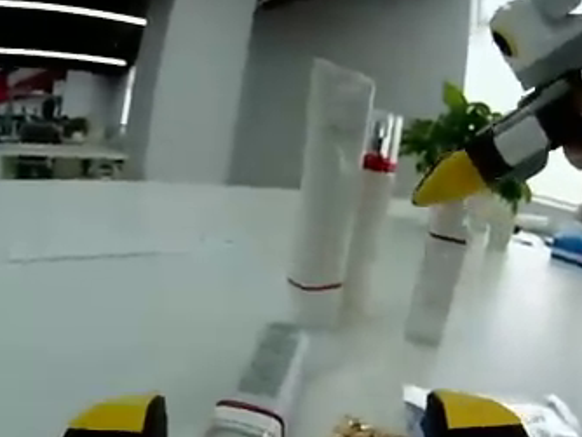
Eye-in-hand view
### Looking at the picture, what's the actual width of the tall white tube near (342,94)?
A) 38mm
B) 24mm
A) 38mm

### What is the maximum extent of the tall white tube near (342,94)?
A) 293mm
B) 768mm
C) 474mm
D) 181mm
D) 181mm

